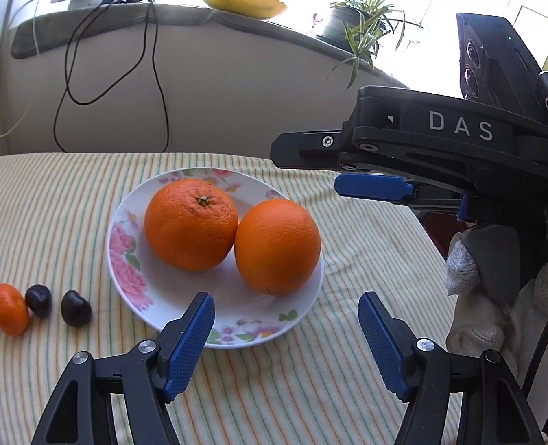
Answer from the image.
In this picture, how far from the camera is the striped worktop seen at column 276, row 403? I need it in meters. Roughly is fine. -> 0.14
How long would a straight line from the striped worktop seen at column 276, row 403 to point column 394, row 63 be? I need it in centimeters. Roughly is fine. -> 165
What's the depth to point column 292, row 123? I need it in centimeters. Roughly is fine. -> 51
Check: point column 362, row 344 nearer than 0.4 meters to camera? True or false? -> true
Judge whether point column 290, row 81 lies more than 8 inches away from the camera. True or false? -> true
